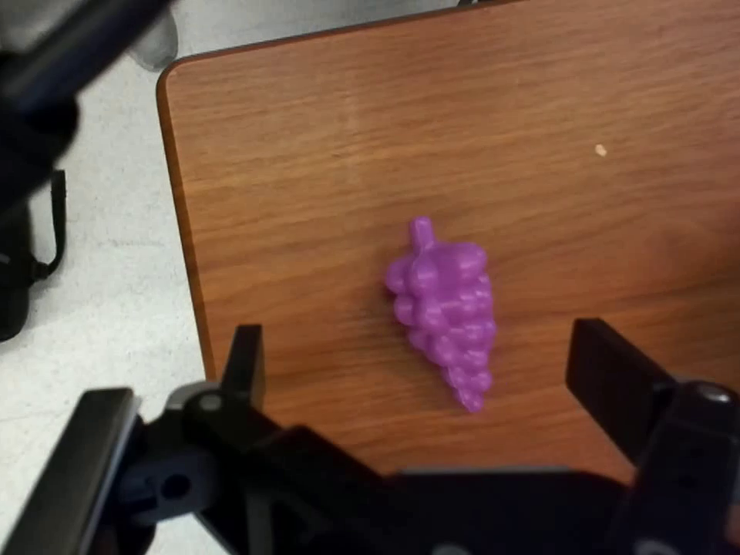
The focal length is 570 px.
**Question:** what depth is the spot at pixel <114, 220> at
Use inches.
**Answer:** 37.7 in

**Question:** The spot at pixel <188, 114> — depth? Use inches.
**Answer:** 9.7 in

**Question:** Say the depth of the spot at pixel <593, 280>. Use inches.
**Answer:** 10.4 in

**Question:** How far away does the spot at pixel <228, 393> sit from the point where this was shot? Use inches.
**Answer:** 4.6 in

**Question:** Distance, the spot at pixel <593, 280> to the spot at pixel <678, 83>? Use inches.
**Answer:** 3.8 in

**Question:** how far away is the spot at pixel <228, 393> from the spot at pixel <135, 126>
Use inches.
**Answer:** 38.1 in

